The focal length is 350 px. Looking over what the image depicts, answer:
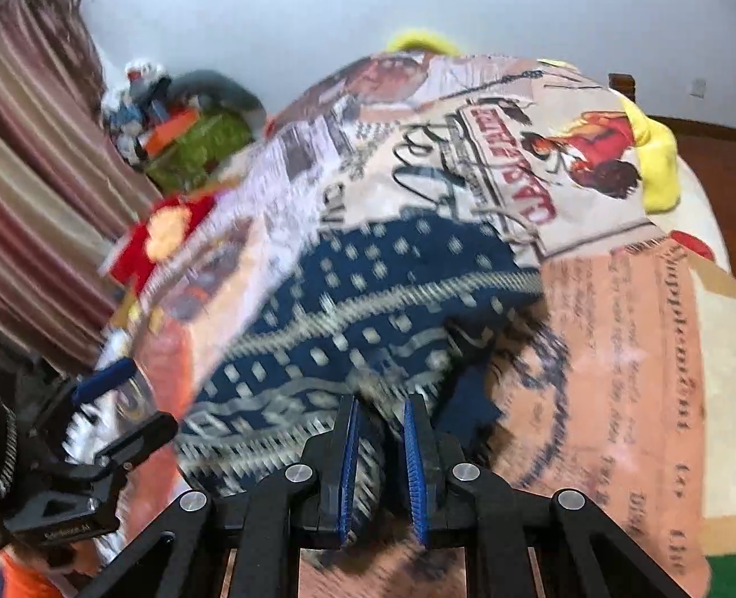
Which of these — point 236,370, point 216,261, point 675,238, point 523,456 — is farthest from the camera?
point 216,261

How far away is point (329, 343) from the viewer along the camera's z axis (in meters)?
0.22

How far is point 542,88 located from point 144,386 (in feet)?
2.56

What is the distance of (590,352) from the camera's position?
211 millimetres

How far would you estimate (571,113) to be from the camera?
0.39 m

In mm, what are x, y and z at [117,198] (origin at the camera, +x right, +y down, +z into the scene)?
(-1372, -562, 1485)

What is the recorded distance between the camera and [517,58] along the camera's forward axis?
0.54 m

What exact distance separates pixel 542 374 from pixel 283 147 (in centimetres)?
67.7

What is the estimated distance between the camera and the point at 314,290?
253 mm

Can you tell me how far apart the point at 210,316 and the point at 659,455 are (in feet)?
1.81

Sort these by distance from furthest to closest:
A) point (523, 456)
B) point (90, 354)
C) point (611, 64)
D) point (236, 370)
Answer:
point (90, 354) > point (611, 64) > point (236, 370) > point (523, 456)

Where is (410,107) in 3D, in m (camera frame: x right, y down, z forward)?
(0.080, -0.374, 0.604)

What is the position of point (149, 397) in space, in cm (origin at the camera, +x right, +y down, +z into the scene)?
(-33.1, 14.3, 43.5)

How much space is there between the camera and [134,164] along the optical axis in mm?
1472

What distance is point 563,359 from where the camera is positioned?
0.730ft

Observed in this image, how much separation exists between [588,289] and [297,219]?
15.65 inches

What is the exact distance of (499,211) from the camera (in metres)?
0.34

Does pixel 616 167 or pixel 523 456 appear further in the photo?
pixel 616 167

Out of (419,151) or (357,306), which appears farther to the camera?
(419,151)

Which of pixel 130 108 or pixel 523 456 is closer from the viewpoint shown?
pixel 523 456

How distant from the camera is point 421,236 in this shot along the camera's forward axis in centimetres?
25.7

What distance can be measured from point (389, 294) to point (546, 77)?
54.2 centimetres

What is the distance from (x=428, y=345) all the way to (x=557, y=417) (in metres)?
0.11
